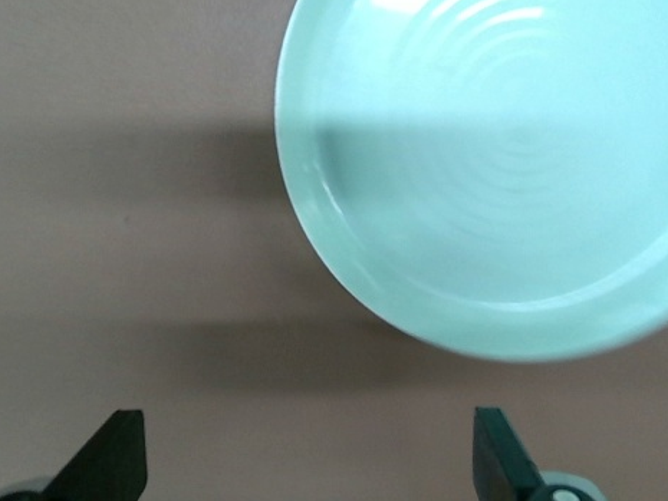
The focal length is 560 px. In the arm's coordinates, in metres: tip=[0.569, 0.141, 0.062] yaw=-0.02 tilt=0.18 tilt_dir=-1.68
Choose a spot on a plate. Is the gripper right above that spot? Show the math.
Plate: at (539, 78)
Where the gripper would land: (321, 322)
Offset right in the picture ≈ 0.082 m
Offset up in the picture ≈ 0.095 m
Picture right, in the arm's axes = (cos(yaw), sin(yaw)) = (cos(-0.02), sin(-0.02)) = (1.000, -0.020)
Picture up, in the arm's axes = (-sin(yaw), cos(yaw)) = (0.020, 1.000)
Move = offset right * picture right + offset up * picture up = 0.082 * (1.000, -0.020) + 0.095 * (0.020, 1.000) = (0.084, 0.093) m
Goal = tip + move = (0.569, 0.141) + (0.084, 0.093) = (0.653, 0.234) m
Distance to move = sqrt(0.084^2 + 0.093^2) = 0.125 m
Lined up (within 0.02 m)? 0.125 >= 0.02, so no
